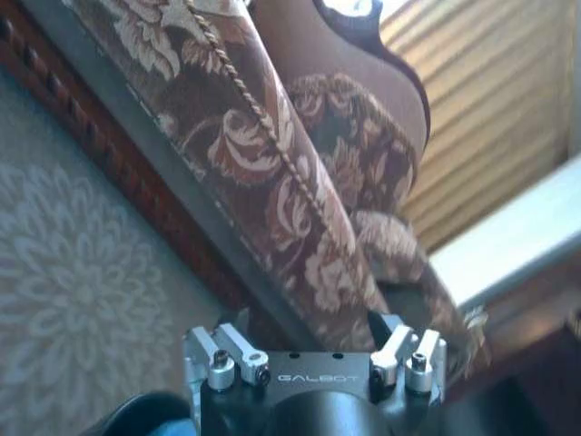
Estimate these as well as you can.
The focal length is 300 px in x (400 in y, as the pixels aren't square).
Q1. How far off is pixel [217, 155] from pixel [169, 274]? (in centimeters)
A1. 37 centimeters

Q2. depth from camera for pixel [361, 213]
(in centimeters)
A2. 141 centimeters

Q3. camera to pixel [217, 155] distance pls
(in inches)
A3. 22 inches

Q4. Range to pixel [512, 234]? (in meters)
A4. 2.32 meters

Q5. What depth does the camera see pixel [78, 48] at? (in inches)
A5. 20 inches

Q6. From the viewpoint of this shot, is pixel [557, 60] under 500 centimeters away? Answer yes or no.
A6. yes

